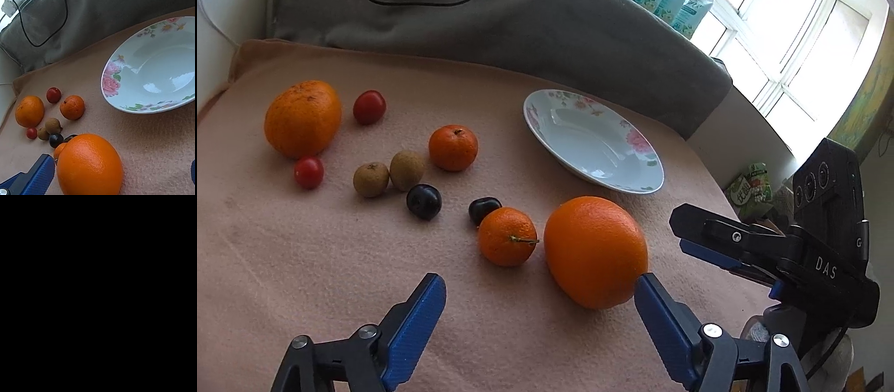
1. Of the big orange located at 89,171 and the plate located at 111,99, which one is farther from the camera?
plate
2. how far away is point 127,1 from the camera in this shot
I need it in metres. Round it. Just the number.
0.29
3. What's the additional depth of point 153,48 compared with point 164,176, in metres? Round it. Just the number.
0.12
4. Could you check if point 69,23 is closer to the camera than 0.18 m? Write 1 for yes and 0 for no.
0
5. What distance is point 38,108 from the camera at, in metres? Round it. Just the number.
0.35
6. please estimate depth for point 185,165
I need it in metres. Round it. Just the number.
0.13
7. How far into the scene is point 108,152, counting from the camera, in metres? Round it. Just the number.
0.15
8. Next, the distance between point 153,48 and the big orange located at 89,171. I need it in metres. Round it. Just the number.
0.21
